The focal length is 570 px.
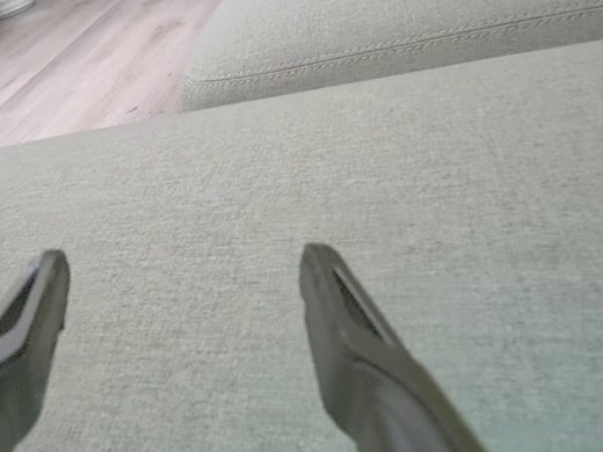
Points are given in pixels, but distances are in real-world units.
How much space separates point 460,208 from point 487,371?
0.067 meters

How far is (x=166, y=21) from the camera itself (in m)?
2.027

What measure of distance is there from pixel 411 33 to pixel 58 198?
0.320 metres

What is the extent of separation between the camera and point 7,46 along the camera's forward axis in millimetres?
2372

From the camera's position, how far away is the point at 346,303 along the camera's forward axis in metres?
0.098

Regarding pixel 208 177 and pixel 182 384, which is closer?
pixel 182 384

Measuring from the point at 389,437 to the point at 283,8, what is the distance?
0.520 metres

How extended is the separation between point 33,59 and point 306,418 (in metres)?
2.299

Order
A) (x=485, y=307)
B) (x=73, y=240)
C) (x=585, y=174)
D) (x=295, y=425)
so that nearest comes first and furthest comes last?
(x=295, y=425)
(x=485, y=307)
(x=585, y=174)
(x=73, y=240)

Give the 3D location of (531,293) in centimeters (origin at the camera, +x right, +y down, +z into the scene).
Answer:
(6.0, 1.8, 17.0)

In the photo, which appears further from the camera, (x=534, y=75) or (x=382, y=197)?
(x=534, y=75)

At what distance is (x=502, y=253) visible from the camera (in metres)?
0.184

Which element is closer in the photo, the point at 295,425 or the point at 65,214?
the point at 295,425

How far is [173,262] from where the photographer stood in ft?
0.693

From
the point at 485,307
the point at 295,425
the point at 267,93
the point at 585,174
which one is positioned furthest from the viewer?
the point at 267,93

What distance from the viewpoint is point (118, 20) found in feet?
7.279

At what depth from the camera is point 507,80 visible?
0.288 m

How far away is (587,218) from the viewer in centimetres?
19.0

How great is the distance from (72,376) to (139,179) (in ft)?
0.417

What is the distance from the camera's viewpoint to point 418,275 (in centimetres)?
18.2

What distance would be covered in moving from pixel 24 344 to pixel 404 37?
17.75 inches

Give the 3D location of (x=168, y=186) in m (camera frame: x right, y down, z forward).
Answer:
(-0.062, -0.019, 0.264)

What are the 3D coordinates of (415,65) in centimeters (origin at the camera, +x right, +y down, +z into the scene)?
(8.7, -12.6, 47.9)
